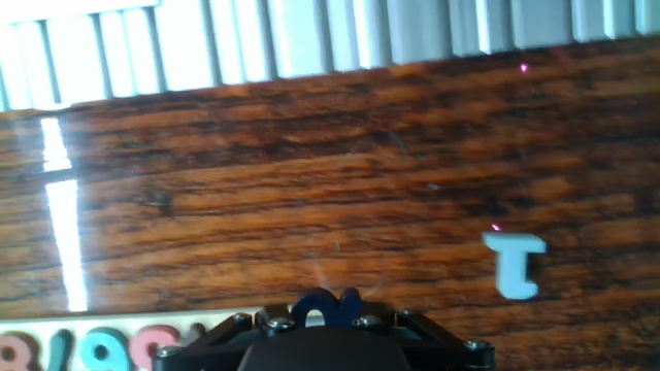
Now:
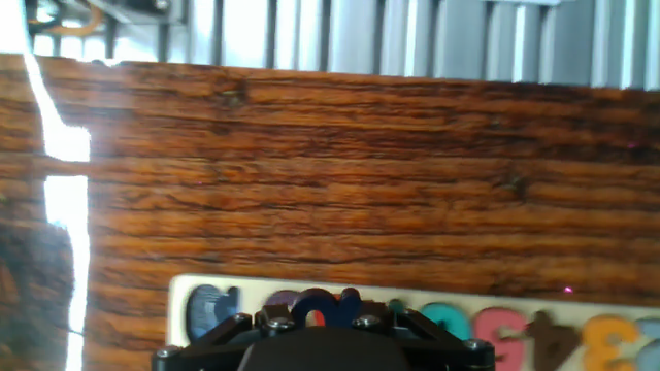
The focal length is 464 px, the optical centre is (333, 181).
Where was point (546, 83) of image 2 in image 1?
[177, 89]
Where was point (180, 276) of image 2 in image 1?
out of view
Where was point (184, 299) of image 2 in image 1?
out of view
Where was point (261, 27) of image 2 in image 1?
out of view
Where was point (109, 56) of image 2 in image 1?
out of view
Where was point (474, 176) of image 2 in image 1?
[129, 195]
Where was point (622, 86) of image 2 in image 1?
[254, 77]
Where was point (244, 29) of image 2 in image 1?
out of view
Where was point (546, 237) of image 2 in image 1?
[209, 243]
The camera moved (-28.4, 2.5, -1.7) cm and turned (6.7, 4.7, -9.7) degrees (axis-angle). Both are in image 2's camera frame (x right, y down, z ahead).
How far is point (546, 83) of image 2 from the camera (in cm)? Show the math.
Same point in image 1: (177, 89)
Lens distortion: small
With the camera's turn undone = (177, 89) rotated by (-6.7, -4.7, 9.7) degrees = (151, 114)
Shift in x = 151 - 546 = -395 px
Pixels from centre = 151 - 333 = -182 px
Depth = (focal length · move right - pixels from centre · move ahead) / shift = (464 · (-28.4) - (-182) · (-1.7)) / (-395) = (-13177.6 - 309.4) / (-395) = -13487 / (-395) = 34.1 cm
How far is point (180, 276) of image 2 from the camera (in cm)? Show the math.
Same point in image 1: out of view, so can't triangulate
Depth by eye ≈ 34.4 cm
